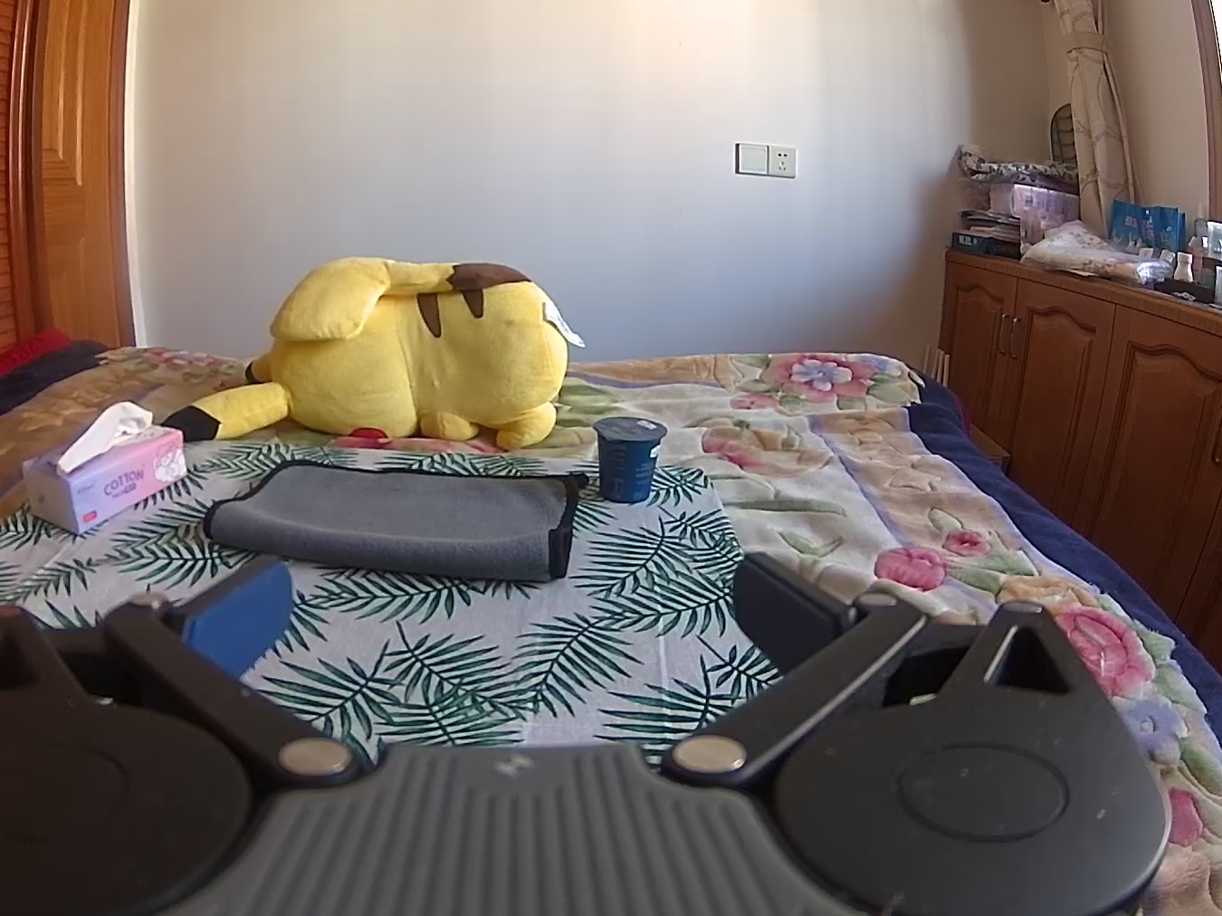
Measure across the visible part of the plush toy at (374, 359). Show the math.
Actual size: about 21.1 cm
Edge pixels: (372, 427), (377, 259)
Apparent size = sqrt((377 - 372)^2 + (427 - 259)^2) = 168 px
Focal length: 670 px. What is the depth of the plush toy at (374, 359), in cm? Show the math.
Depth = focal length * actual size / apparent size = 670 * 21.1 / 168 = 84.1 cm
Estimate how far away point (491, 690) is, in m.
0.357
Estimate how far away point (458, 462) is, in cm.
68.6
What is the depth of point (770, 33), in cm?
150.7
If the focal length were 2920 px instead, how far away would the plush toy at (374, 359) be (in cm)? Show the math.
Depth = focal length * actual size / apparent size = 2920 * 21.1 / 168 = 366.7 cm
